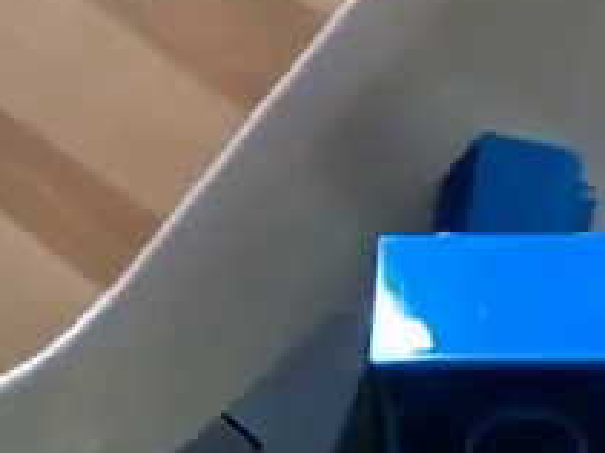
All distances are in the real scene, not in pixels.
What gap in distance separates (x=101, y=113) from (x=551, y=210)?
0.09 metres

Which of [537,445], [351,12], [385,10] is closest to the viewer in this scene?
[537,445]

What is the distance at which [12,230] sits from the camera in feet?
0.62

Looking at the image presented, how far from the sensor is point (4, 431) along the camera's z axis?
11.5 centimetres

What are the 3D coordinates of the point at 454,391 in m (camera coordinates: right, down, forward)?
(0.014, 0.015, 0.086)

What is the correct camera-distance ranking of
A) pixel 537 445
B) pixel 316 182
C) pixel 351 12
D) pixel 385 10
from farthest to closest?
pixel 316 182, pixel 385 10, pixel 351 12, pixel 537 445

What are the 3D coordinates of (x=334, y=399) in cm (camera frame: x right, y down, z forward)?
(0.3, 1.5, 8.0)

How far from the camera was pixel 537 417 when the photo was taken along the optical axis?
8.7cm

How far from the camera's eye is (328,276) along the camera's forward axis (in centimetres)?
18.7

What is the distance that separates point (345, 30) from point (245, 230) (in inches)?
2.23

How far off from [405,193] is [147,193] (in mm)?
52

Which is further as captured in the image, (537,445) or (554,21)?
(554,21)

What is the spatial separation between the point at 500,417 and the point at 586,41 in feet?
0.44

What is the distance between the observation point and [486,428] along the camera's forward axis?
88 mm

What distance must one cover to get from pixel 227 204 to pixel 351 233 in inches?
2.01

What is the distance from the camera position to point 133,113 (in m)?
0.20

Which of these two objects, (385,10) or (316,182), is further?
(316,182)

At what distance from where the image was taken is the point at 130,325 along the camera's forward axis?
13.4cm

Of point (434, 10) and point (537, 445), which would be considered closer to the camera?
point (537, 445)

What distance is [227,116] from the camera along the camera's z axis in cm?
19.5

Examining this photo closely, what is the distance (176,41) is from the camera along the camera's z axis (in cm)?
19.8

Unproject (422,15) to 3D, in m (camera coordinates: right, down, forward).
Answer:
(0.026, -0.045, 0.196)

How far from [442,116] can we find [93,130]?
2.82 inches
